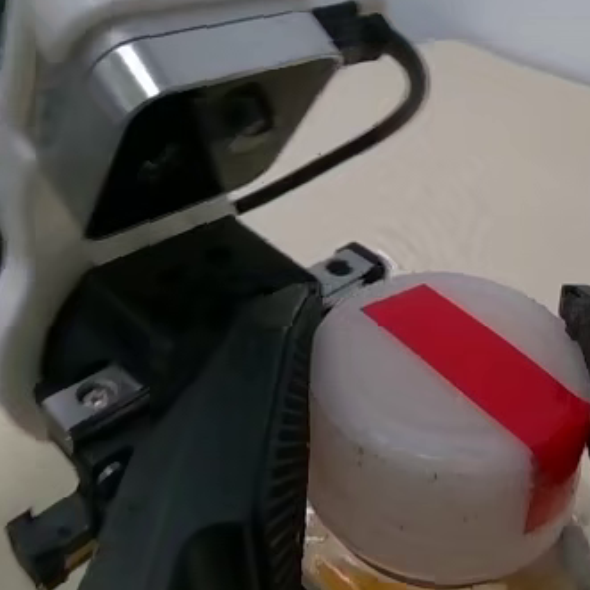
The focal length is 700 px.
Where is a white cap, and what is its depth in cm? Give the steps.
Pixel: (451, 387)
Edge pixels: (447, 585), (453, 275)
Span in the image = √((453 − 447)² + (585 − 275)²) = 310 px
Physical span ≈ 4.2 cm
Distance = focal length × physical span ÷ span in the image = 700 × 4.2 ÷ 310 = 9.5 cm
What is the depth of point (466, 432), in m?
0.081
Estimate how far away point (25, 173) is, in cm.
12.1
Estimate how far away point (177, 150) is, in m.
0.116
